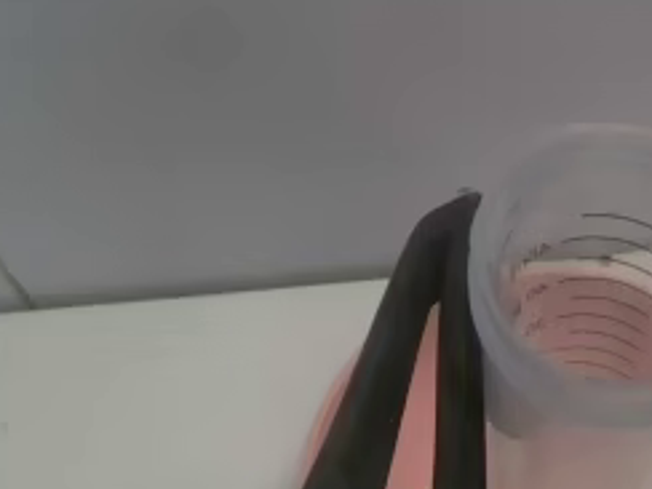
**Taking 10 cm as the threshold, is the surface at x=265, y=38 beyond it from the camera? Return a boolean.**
True

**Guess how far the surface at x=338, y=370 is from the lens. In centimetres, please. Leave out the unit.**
37.3

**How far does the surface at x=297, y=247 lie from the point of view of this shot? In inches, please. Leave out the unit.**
15.3

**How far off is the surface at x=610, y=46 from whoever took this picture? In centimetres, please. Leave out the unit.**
29.8

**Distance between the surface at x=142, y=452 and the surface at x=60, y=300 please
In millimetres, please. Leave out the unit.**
95

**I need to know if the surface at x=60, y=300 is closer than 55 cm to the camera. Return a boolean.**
True

